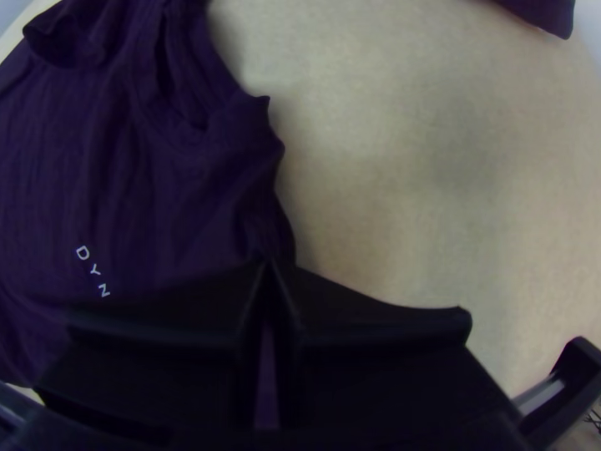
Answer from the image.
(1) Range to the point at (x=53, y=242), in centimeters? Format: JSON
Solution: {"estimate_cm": 18}
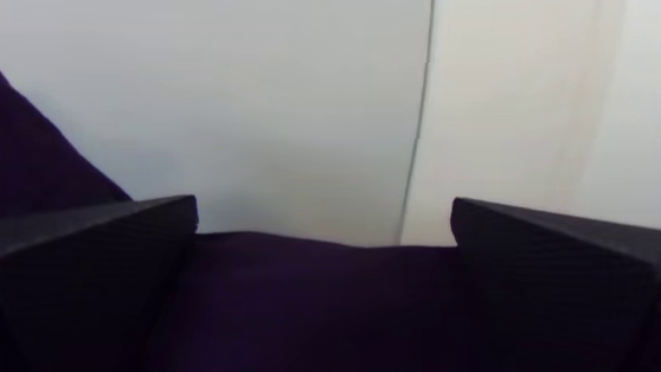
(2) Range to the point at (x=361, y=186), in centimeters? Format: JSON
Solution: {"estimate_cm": 57}
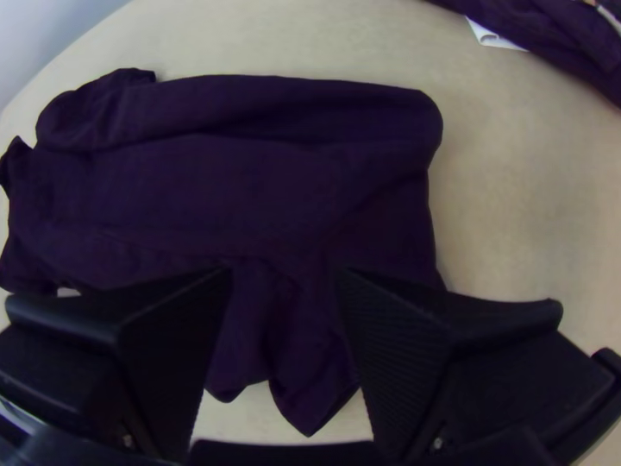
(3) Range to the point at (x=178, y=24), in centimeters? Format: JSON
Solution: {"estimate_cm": 25}
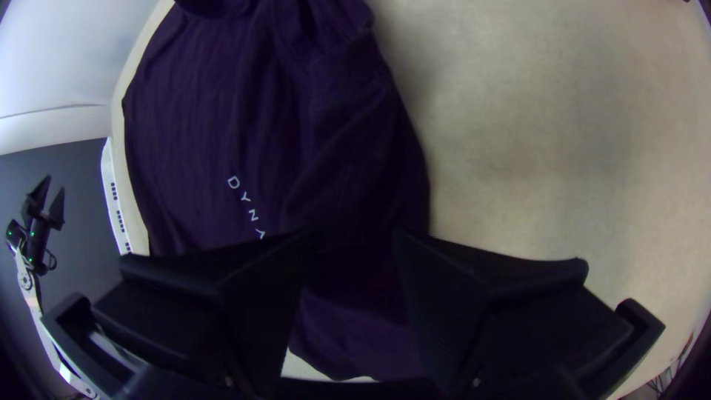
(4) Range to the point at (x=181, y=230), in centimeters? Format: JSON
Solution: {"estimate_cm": 29}
